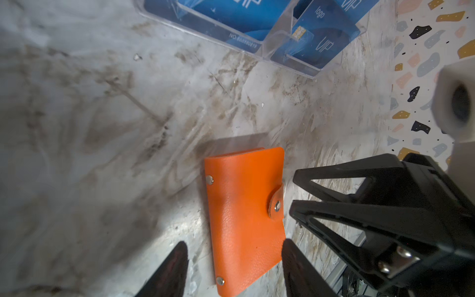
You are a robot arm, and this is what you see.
Question: What is the projected distance from the fingertips to the card holder seen at (244, 213) along the approach direction? Give it in centimetres.
Answer: 3.6 centimetres

Question: Depth estimate for the blue cards seen at (321, 38), please. Give it in centimetres.
Answer: 15.5 centimetres

Question: Lateral shift needed to align the end effector with the blue cards seen at (321, 38)? Give it in centimetres.
Answer: right by 8.3 centimetres

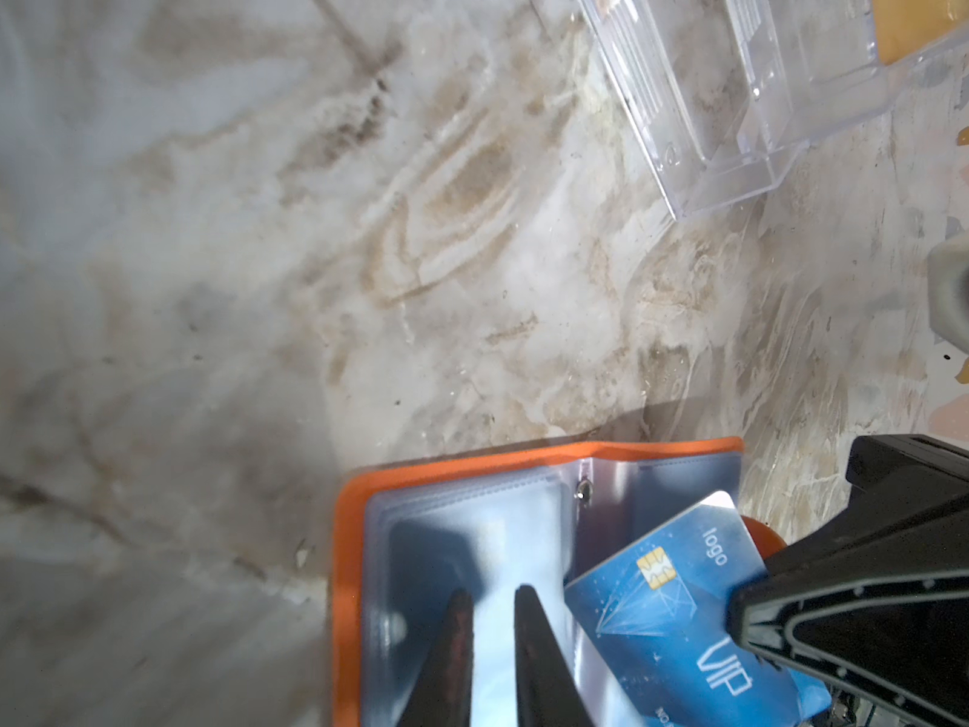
Question: What is the projected distance from the fingertips to the blue card seen at (667, 620) along the approach direction? Give it in centimetres.
Answer: 1.7 centimetres

Question: Lateral shift needed to align the end effector with the blue card seen at (667, 620)? Give it in centimetres.
Answer: right by 5.3 centimetres

